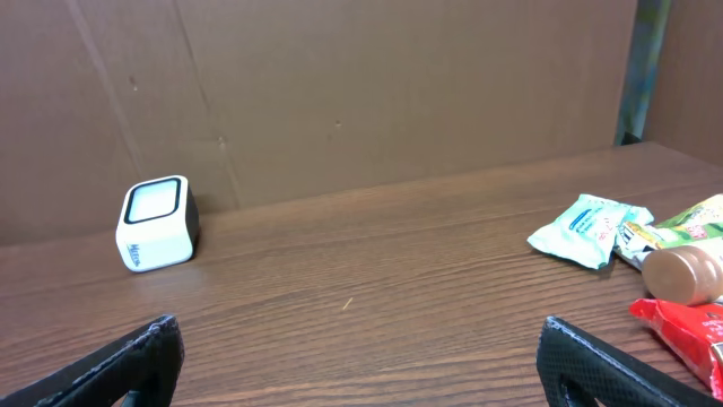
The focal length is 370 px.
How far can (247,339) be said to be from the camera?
1.167 feet

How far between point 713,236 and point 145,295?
0.614 metres

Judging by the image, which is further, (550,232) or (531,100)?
(531,100)

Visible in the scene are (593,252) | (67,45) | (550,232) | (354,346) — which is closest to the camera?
(354,346)

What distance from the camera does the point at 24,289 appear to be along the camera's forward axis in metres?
0.506

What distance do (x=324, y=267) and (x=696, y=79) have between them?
0.632 meters

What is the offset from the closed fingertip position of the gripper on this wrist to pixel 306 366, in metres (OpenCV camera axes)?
(-0.044, 0.108, 0.221)

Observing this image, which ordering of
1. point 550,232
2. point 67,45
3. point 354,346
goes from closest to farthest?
point 354,346 < point 550,232 < point 67,45

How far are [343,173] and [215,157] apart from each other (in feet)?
0.724

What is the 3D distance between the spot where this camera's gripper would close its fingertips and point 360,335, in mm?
261

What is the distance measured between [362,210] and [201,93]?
314mm

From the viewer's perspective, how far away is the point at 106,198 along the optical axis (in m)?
0.638

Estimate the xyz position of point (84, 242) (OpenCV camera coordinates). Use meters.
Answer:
(-0.466, 0.069, 0.617)

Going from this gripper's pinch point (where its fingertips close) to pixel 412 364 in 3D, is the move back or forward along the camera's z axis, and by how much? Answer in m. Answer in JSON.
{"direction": "forward", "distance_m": 0.207}

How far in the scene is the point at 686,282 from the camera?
291mm

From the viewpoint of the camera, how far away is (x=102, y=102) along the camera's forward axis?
0.571m

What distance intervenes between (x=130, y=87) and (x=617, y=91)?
2.636 ft

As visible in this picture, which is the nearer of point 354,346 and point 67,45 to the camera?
point 354,346

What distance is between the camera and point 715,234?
34.4 cm

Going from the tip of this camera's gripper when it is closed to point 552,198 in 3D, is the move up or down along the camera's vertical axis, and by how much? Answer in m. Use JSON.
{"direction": "up", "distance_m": 0.040}

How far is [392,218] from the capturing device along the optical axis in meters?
0.533

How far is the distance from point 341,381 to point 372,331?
0.186 ft

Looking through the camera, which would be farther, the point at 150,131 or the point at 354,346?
the point at 150,131

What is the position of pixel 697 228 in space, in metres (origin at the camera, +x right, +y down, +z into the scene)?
(0.326, 0.026, 0.349)

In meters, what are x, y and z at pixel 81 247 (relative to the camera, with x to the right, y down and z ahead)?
(-0.460, 0.075, 0.604)

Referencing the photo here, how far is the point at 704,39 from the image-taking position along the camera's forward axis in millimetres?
540

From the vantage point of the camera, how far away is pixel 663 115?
0.632 metres
